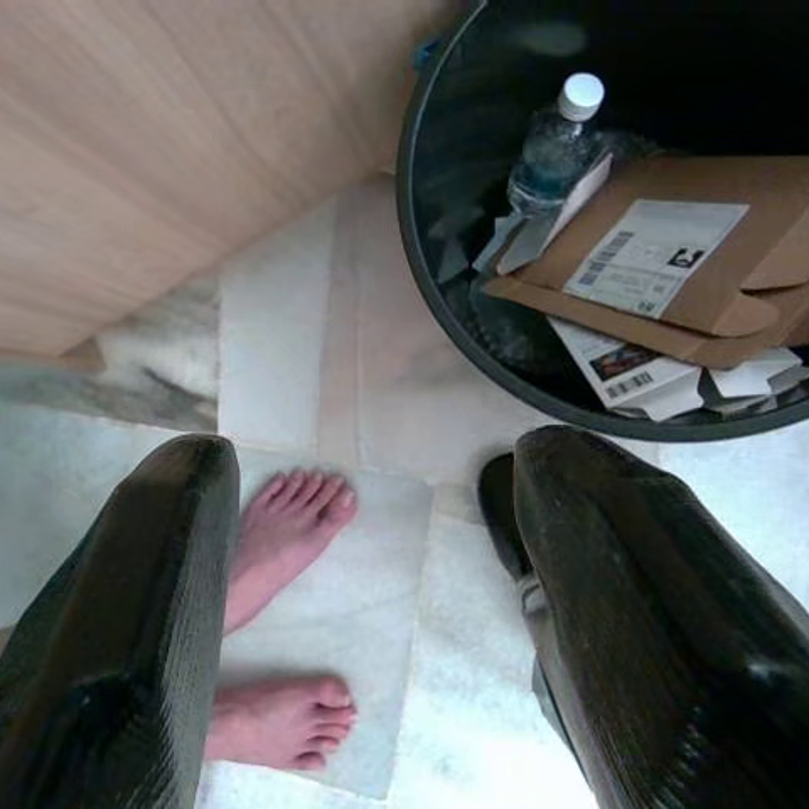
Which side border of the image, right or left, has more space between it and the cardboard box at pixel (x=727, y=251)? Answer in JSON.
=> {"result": "left"}
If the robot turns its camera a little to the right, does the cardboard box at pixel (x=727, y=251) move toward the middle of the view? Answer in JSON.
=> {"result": "yes"}
